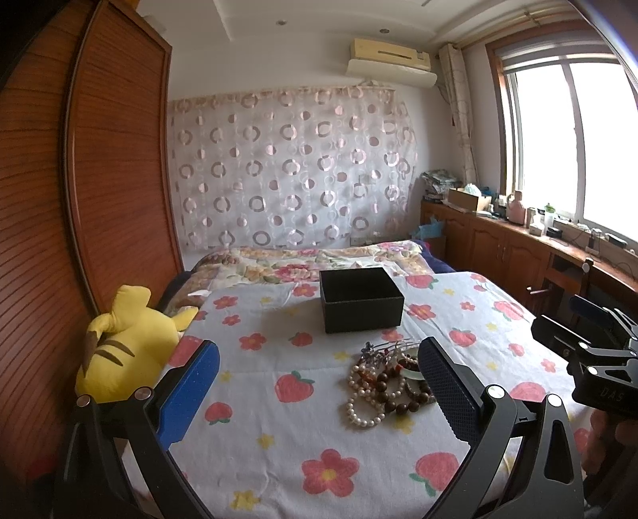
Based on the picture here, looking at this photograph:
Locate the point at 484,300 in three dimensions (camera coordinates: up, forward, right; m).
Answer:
(-0.062, 0.438, 0.354)

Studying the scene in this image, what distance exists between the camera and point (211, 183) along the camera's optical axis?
1.941m

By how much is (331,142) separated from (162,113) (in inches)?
56.72

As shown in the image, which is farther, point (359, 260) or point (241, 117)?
point (241, 117)

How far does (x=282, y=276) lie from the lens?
122.9 centimetres

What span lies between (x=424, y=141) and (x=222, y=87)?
6.526 feet

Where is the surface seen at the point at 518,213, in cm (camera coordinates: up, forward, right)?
(41.2, 128.3, 142.2)

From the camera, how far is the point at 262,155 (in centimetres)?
191.9

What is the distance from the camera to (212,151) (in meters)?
1.828

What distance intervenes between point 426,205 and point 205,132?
7.093ft

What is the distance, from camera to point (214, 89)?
161.2 cm

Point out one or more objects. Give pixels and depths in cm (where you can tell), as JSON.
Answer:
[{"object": "floral quilt", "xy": [311, 261], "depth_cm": 141.5}, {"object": "yellow plush toy", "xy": [127, 343], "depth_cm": 46.7}, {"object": "wooden wardrobe", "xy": [115, 167]}]

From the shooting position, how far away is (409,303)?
45.6 centimetres

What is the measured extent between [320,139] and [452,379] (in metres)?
2.206

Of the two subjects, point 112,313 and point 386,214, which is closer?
point 112,313

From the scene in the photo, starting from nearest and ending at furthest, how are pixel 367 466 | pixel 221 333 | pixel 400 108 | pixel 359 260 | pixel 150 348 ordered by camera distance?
pixel 367 466 → pixel 221 333 → pixel 150 348 → pixel 359 260 → pixel 400 108

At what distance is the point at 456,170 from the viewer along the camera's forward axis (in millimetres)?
2032

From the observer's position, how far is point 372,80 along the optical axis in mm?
1755
